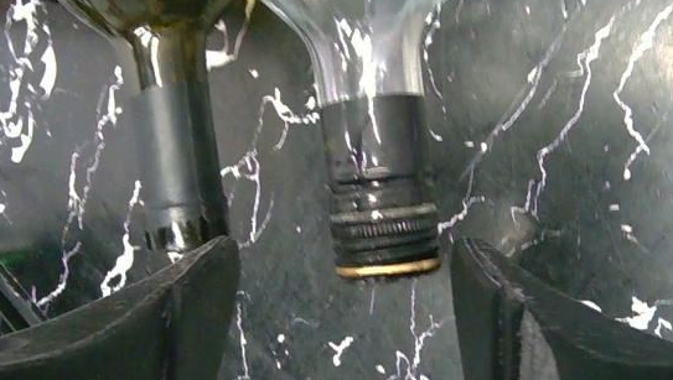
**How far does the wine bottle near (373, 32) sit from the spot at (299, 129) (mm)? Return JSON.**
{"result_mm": 100}

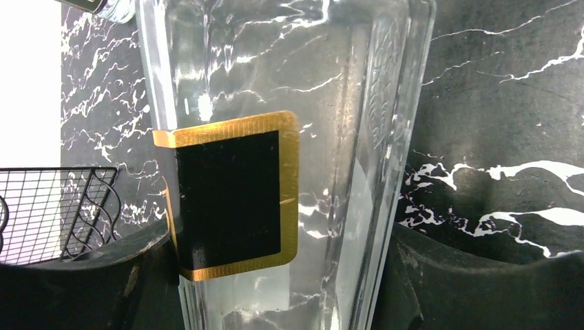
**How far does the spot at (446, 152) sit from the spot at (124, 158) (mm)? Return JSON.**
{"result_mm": 350}

